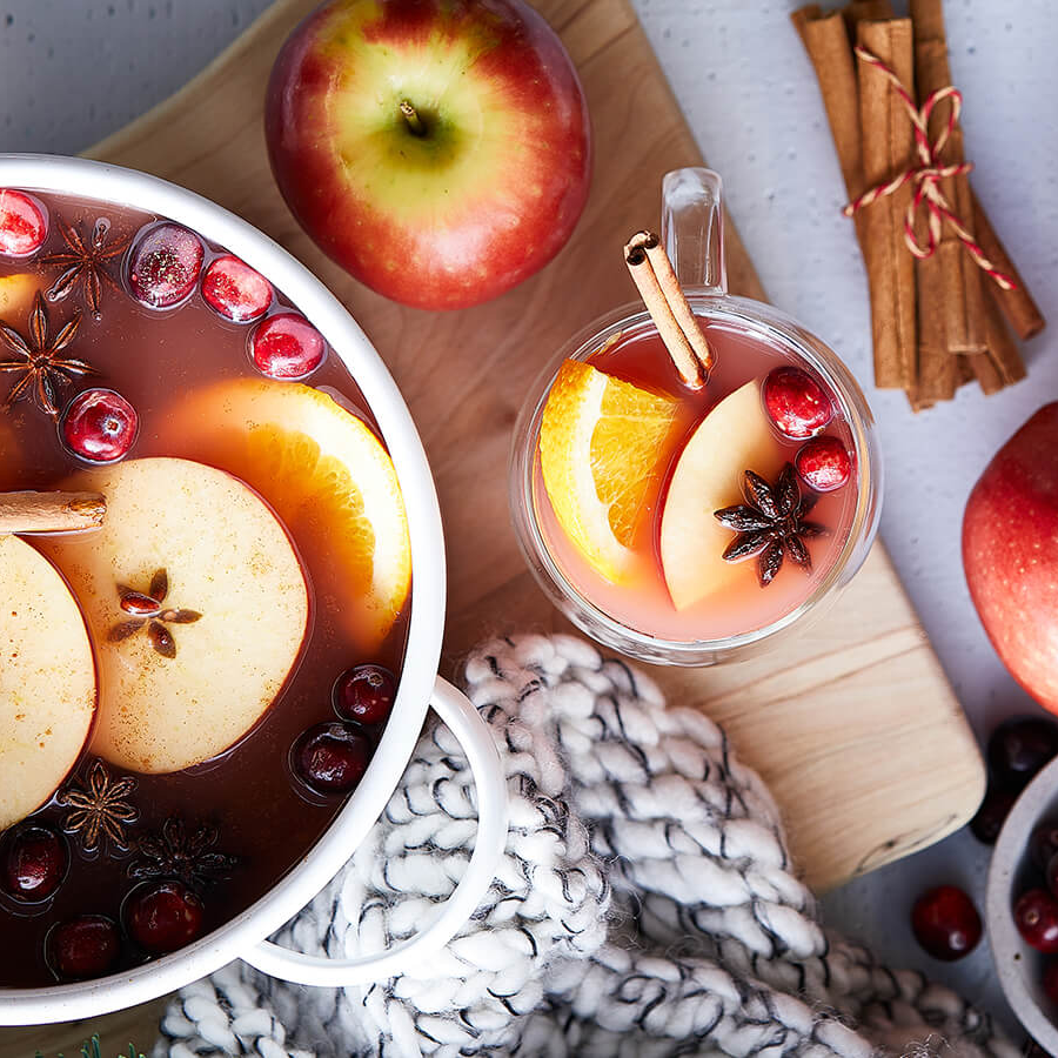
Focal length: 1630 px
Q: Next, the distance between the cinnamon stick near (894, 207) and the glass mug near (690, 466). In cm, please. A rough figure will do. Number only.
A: 11
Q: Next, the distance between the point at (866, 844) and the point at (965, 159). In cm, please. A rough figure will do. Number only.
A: 19
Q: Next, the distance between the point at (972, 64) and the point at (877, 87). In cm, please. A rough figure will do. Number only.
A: 4
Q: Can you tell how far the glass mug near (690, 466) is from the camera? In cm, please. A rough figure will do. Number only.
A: 38
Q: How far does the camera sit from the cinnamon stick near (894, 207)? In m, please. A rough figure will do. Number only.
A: 0.44
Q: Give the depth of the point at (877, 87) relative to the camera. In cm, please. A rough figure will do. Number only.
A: 43
